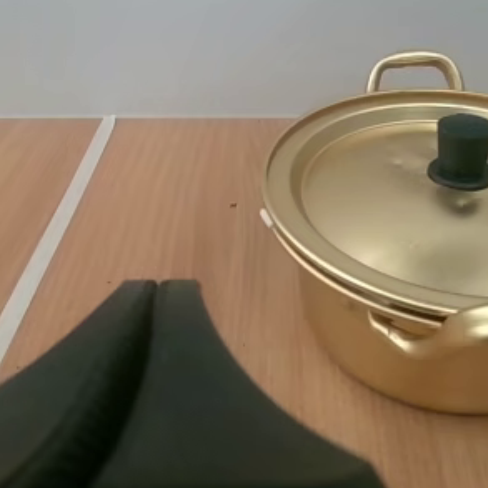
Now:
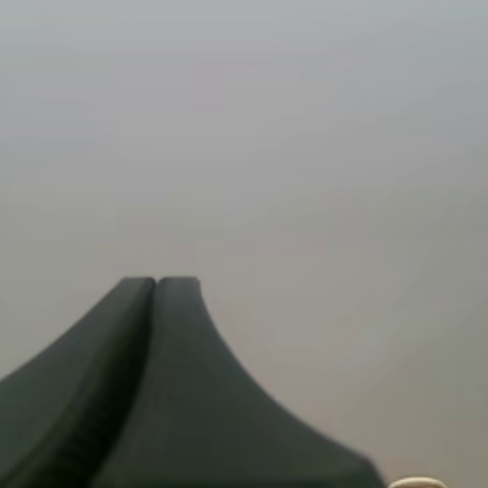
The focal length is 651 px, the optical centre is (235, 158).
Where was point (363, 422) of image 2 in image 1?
[343, 18]
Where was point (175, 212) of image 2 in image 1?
out of view
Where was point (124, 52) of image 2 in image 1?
out of view
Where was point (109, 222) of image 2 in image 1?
out of view
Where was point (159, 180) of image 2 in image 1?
out of view
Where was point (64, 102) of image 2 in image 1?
out of view
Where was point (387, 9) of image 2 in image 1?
out of view
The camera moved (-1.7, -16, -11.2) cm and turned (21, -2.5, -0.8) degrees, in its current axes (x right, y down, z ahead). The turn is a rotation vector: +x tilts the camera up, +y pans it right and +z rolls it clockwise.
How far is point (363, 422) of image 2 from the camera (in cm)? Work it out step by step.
Same point in image 1: (343, 18)
Lens distortion: small
Without the rotation = (343, 18) rotated by (-21, 2.5, 0.8) degrees = (372, 261)
Shift in y = 261 - 422 = -161 px
Pixels from centre = 261 - 158 = 103 px
Depth = (focal length * move down - pixels from centre * move ahead) / shift = (651 * (-16) - 103 * (-11.2)) / (-161) = (-10416 - (-1153.6)) / (-161) = -9262.4 / (-161) = 57.5 cm
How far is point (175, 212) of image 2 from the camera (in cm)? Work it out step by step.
Same point in image 1: out of view, so can't triangulate
Depth by eye ~ 55.1 cm
